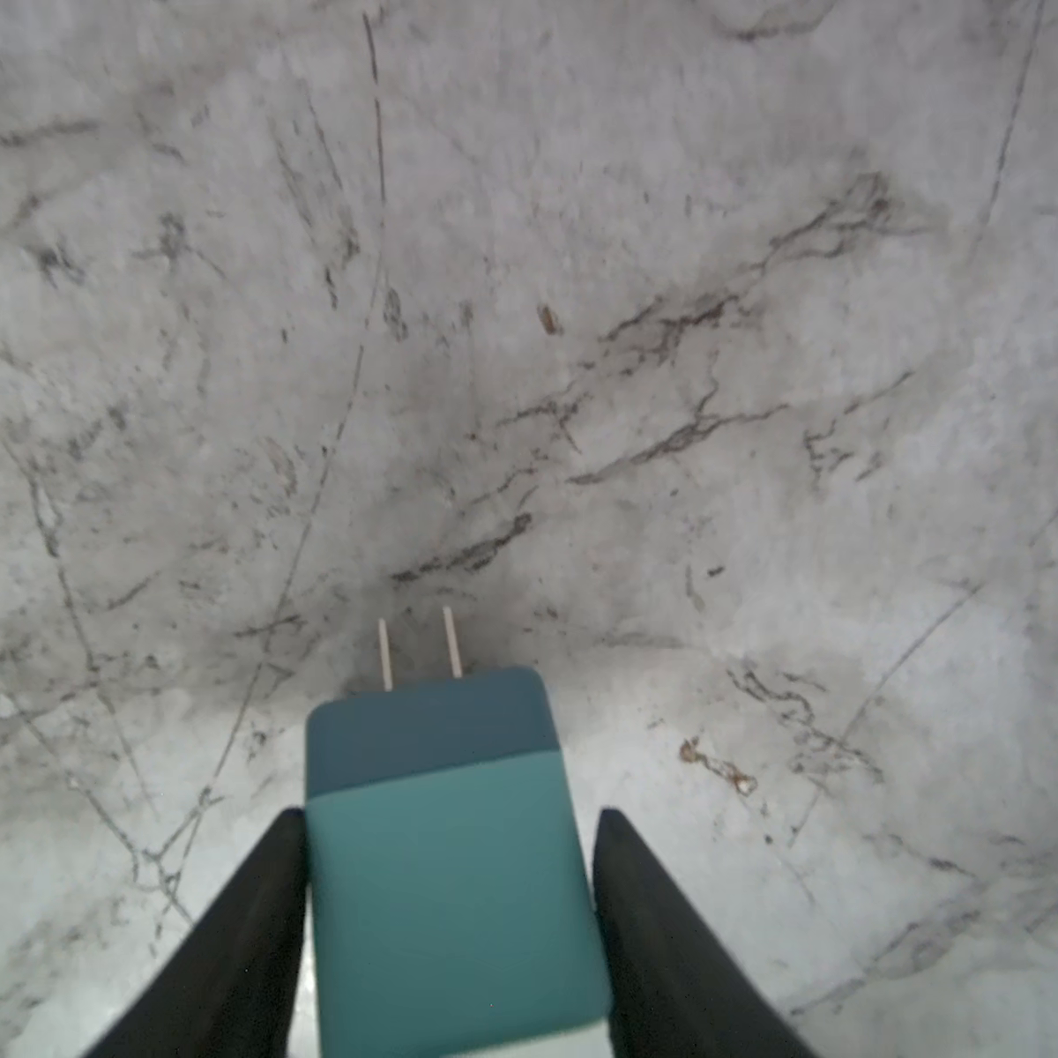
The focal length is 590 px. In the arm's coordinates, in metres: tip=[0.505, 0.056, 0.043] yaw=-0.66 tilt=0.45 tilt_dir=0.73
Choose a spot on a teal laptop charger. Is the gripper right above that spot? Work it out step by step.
Teal laptop charger: at (444, 871)
Going straight down, the gripper lands at: (458, 851)
Error right in the image ≈ -0.004 m
Error up in the image ≈ 0.006 m (measured parallel to the ground, though from here the point appears below the landing spot)
Image right, in the arm's axes = (cos(yaw), sin(yaw)) = (cos(-0.66), sin(-0.66)) = (0.790, -0.613)
Image up, in the arm's axes = (-sin(yaw), cos(yaw)) = (0.613, 0.790)
Move = error right × image right + error up × image up = -0.004 × (0.790, -0.613) + 0.006 × (0.613, 0.790) = (0.001, 0.007) m
Target = tip + move = (0.505, 0.056) + (0.001, 0.007) = (0.506, 0.063) m
Distance to move = √(0.001² + 0.007²) = 0.007 m
Lined up (within 0.02 m)? 0.007 < 0.02, so yes
